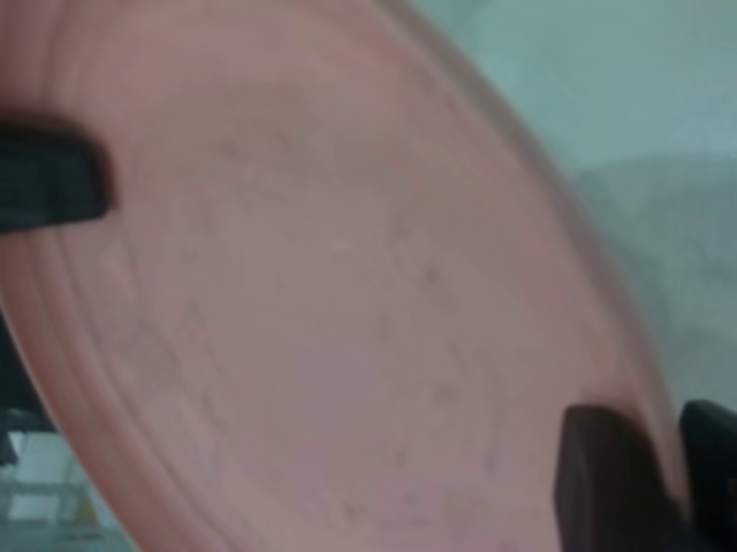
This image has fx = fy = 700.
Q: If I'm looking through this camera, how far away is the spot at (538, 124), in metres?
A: The depth is 0.282 meters.
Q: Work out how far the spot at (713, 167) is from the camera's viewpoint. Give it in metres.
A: That's 0.221 meters.
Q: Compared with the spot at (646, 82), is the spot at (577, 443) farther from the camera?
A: no
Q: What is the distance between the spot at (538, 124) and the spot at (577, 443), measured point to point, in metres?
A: They're about 0.194 meters apart.
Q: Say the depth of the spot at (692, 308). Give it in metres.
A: Estimated at 0.216 meters.
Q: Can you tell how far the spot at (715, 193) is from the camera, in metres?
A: About 0.219 meters from the camera.
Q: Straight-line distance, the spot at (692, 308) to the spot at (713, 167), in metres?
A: That's roughly 0.045 meters.
